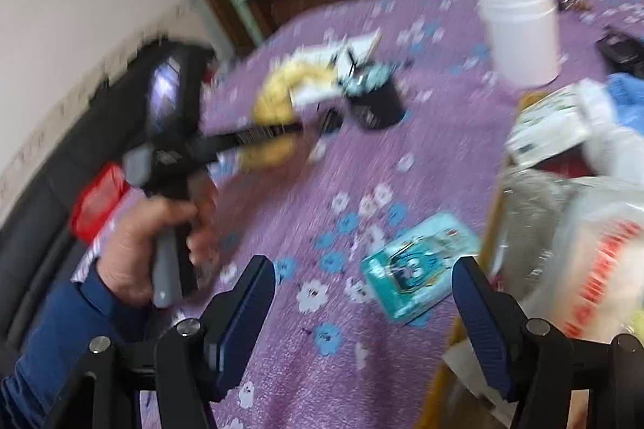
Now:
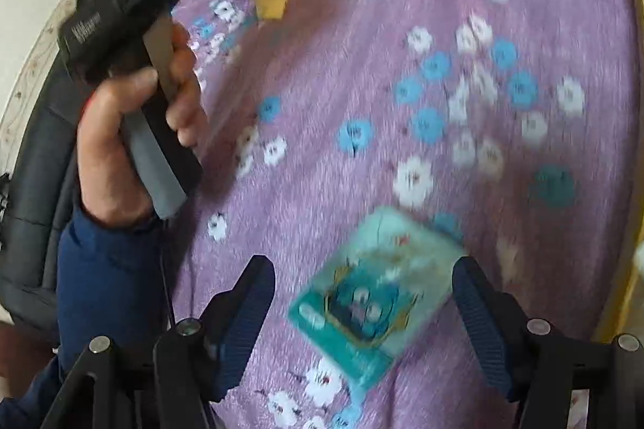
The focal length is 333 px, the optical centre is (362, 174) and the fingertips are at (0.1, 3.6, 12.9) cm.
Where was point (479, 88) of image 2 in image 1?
[367, 242]
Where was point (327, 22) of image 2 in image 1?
[281, 180]
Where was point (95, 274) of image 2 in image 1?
[88, 326]
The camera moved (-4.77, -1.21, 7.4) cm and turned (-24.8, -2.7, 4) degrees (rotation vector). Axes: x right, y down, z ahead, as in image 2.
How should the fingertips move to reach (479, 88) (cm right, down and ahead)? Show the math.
Same point in image 1: (367, 242)
Lens distortion: too large to triangulate
Depth ≈ 17.8 cm
Right of the camera ≈ 6.7 cm
Down from the camera ≈ -4.9 cm
From the fingertips = (right, down, depth) - fingertips = (6.7, -4.9, 17.8) - (0.1, 3.6, 12.9) = (6.6, -8.5, 4.9) cm
Would closing now pinch that exact spot? no
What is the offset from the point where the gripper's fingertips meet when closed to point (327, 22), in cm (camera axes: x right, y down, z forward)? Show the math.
Same point in image 1: (281, 180)
Lens distortion: small
Without the rotation = (281, 180) rotated by (24.8, 2.7, -4) degrees = (287, 34)
Parallax in x = 287 - 327 = -40 px
Pixels from centre = 287 - 362 = -75 px
Depth = (focal length × move right - pixels from centre × move ahead) / parallax = (333 × (-4.77) - (-75) × 7.4) / (-40) = (-1588.41 - (-555)) / (-40) = -1033.41 / (-40) = 25.8 cm
Right of the camera ≈ -3.0 cm
Down from the camera ≈ -12.8 cm
From the fingertips = (right, down, depth) - fingertips = (-3.0, -12.8, 25.8) - (0.1, 3.6, 12.9) = (-3.1, -16.4, 12.9) cm
Would closing now pinch that exact spot? no
